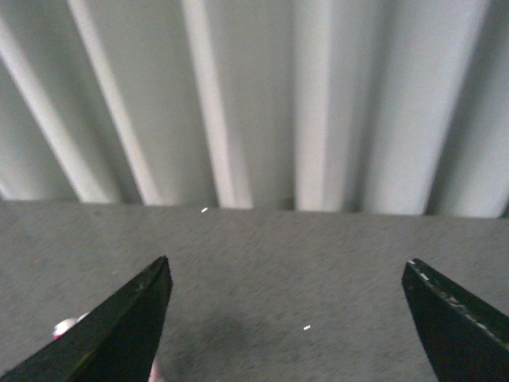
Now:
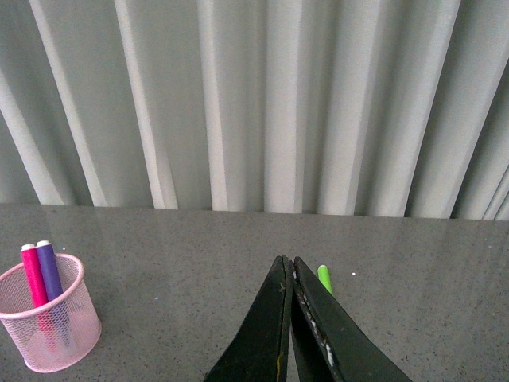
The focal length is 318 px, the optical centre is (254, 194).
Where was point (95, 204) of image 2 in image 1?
[147, 202]
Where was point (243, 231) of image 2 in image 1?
[353, 245]
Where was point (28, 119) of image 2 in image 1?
[52, 100]
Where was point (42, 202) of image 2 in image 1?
[82, 200]
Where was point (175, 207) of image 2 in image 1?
[249, 206]
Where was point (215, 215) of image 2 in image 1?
[307, 217]
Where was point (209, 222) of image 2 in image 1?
[301, 229]
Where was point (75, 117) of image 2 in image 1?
[113, 93]
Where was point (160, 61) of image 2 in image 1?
out of view
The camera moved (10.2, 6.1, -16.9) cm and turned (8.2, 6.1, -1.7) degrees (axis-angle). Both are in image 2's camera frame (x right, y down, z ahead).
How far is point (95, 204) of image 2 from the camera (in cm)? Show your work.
Match in image 1: (147, 202)
Lens distortion: small
Corrected for the turn = (147, 202) rotated by (-8.2, -6.1, 1.7) degrees = (105, 246)
Shift in y = 246 - 204 = 42 px
Pixels from centre = 246 - 194 = 52 px
Depth = (focal length * move down - pixels from centre * move ahead) / shift = (318 * 6.1 - 52 * (-16.9)) / 42 = (1939.8 - (-878.8)) / 42 = 2818.6 / 42 = 67.1 cm
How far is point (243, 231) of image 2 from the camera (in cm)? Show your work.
Match in image 1: (353, 245)
Lens distortion: small
Corrected for the turn = (353, 245) rotated by (-8.2, -6.1, 1.7) degrees = (317, 294)
Shift in x = 317 - 243 = 74 px
Pixels from centre = 317 - 254 = 63 px
Depth = (focal length * move right - pixels from centre * move ahead) / shift = (318 * 10.2 - 63 * (-16.9)) / 74 = (3243.6 - (-1064.7)) / 74 = 4308.3 / 74 = 58.2 cm
